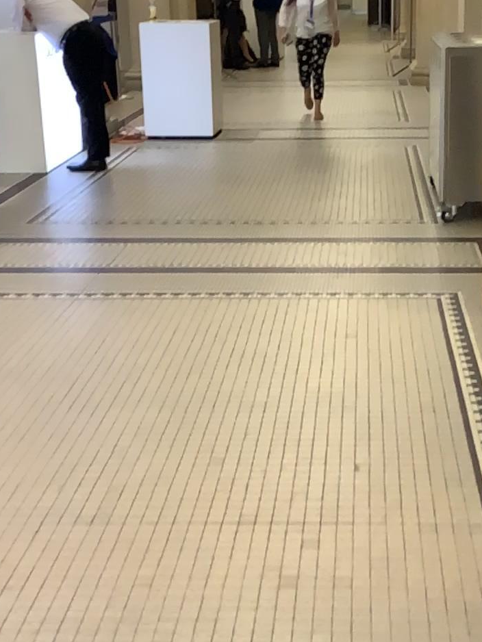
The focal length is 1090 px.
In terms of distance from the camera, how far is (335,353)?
4.17m

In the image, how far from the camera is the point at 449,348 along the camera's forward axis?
4.17 metres

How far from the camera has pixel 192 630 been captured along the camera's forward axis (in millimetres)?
2517

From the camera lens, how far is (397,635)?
2.46 metres

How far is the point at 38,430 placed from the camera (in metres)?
3.58

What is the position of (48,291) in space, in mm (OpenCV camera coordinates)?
(-858, -135, 4989)

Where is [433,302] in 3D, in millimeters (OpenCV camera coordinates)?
(837, -81, 4702)

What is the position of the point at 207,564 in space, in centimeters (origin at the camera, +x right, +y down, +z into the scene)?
(-8, 60, 277)

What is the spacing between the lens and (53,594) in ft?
8.83

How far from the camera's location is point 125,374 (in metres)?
4.03

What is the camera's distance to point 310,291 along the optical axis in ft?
16.2

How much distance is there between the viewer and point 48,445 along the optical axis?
3.47 meters
